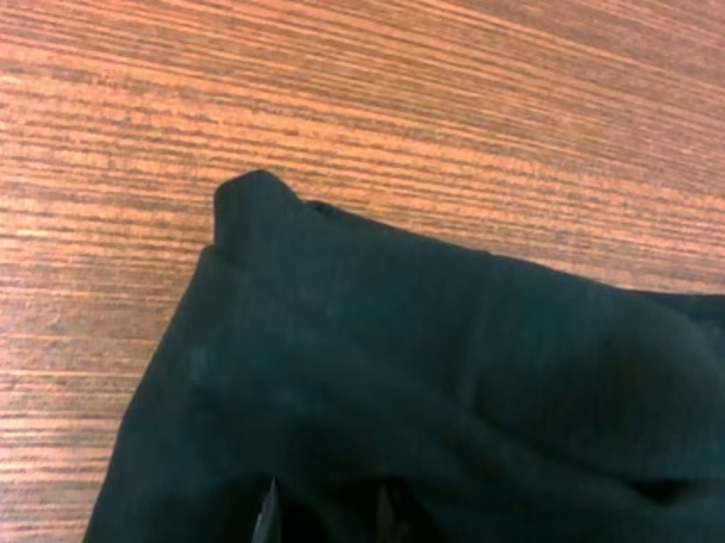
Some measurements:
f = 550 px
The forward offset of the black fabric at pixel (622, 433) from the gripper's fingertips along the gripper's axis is 37 mm.
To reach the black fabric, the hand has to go right.
